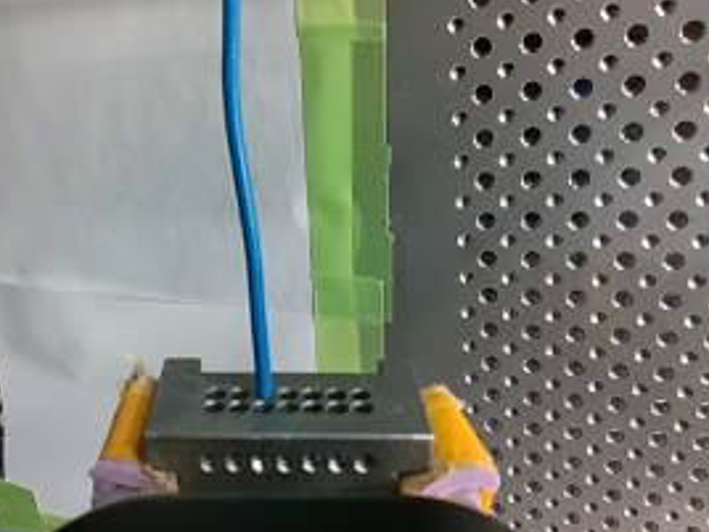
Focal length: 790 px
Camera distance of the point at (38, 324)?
The point at (38, 324) sits about 20.6 in away.

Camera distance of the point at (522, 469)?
The point at (522, 469) sits about 17.6 in away.

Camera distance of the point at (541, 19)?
The point at (541, 19) sits about 13.3 in away.

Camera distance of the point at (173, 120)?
The point at (173, 120) sits about 16.1 in away.

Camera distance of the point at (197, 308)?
The point at (197, 308) sits about 18.1 in away.

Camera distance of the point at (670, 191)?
The point at (670, 191) sits about 14.1 in away.

